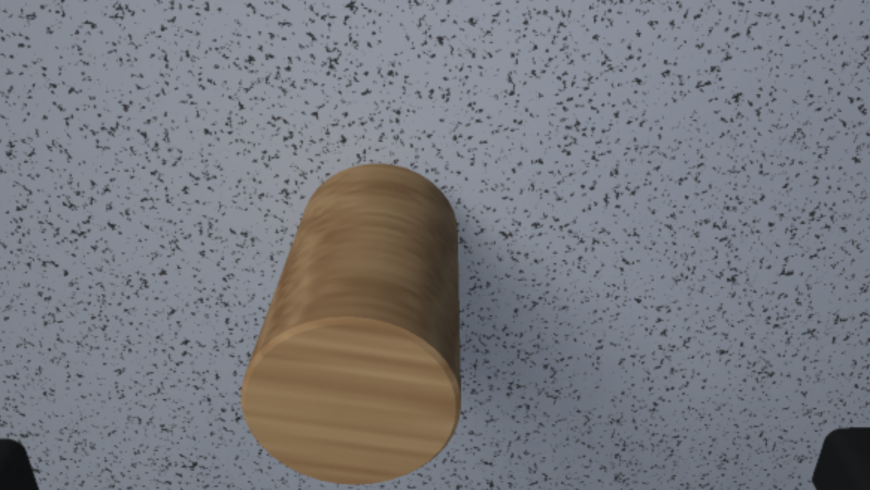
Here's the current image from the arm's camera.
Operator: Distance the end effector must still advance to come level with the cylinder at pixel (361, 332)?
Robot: 0.9 cm
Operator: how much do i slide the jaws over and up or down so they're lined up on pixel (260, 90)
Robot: left 3.1 cm, up 2.9 cm
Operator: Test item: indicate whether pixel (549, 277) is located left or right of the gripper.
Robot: right
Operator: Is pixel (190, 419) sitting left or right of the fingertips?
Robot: left
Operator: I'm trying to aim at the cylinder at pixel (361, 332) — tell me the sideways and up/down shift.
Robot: left 0.9 cm, up 1.4 cm
